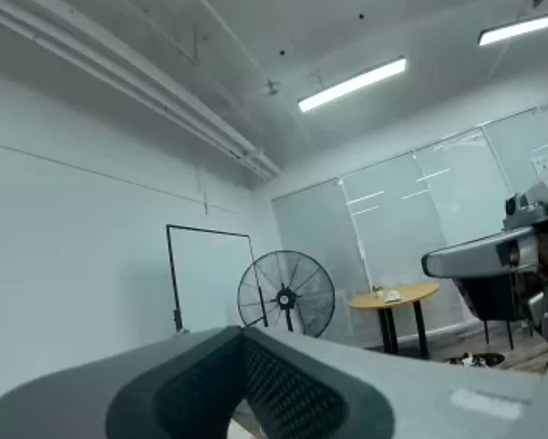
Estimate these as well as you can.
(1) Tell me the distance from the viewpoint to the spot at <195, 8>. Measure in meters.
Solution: 1.749 m.
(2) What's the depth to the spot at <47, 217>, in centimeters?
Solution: 95.5 cm.
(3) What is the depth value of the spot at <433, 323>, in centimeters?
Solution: 250.3 cm.
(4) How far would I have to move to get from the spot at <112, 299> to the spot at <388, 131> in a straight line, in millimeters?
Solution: 3681 mm.
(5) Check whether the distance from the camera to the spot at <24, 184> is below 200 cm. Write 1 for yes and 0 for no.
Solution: 1
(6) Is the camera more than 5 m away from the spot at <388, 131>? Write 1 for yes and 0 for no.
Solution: 0
